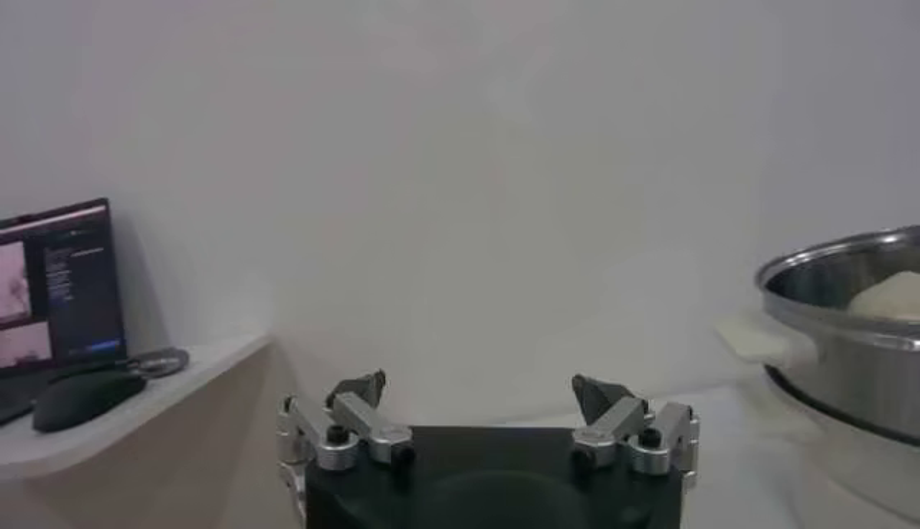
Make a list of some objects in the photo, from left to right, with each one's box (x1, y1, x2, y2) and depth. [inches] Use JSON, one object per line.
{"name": "black laptop", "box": [0, 198, 126, 424], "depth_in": 28.8}
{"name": "black computer mouse", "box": [33, 369, 147, 433], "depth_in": 18.8}
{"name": "silver steamer pot", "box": [719, 226, 920, 447], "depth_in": 11.1}

